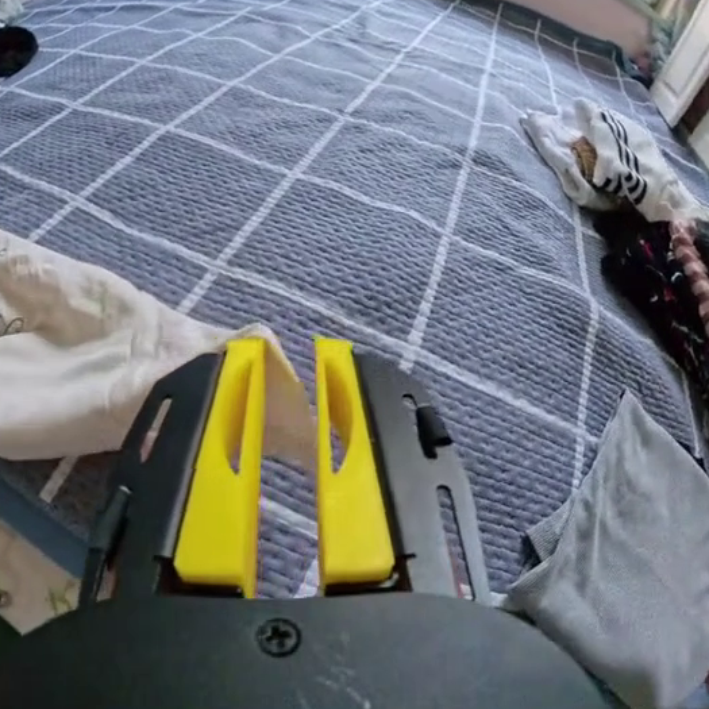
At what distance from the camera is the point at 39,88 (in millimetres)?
389

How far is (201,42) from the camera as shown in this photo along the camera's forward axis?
1.757 ft

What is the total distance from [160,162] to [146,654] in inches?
18.32

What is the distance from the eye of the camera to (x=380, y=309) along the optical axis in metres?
0.34

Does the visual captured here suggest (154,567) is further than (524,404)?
No

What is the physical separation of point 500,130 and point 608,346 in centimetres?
41.1

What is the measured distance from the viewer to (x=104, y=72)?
1.433 feet

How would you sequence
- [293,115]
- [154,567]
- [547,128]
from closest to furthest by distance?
[154,567]
[293,115]
[547,128]

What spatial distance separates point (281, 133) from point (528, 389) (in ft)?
1.38

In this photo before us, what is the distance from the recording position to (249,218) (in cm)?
35.6

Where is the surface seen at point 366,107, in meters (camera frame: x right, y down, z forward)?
(0.028, -0.377, 0.512)

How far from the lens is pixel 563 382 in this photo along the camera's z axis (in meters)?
0.35

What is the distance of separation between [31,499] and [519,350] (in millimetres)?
428

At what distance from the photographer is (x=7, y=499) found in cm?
18.8

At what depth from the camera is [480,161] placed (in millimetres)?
492

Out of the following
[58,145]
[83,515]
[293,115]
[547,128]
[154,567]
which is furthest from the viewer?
[547,128]

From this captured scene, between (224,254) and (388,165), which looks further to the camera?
(388,165)

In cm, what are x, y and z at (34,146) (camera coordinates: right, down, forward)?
(-40.8, -27.3, 33.3)

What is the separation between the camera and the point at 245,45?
0.56 metres

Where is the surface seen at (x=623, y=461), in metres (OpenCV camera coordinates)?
(0.250, 0.097, 0.297)

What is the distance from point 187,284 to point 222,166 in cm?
17.3

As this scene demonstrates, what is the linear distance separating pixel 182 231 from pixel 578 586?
469mm
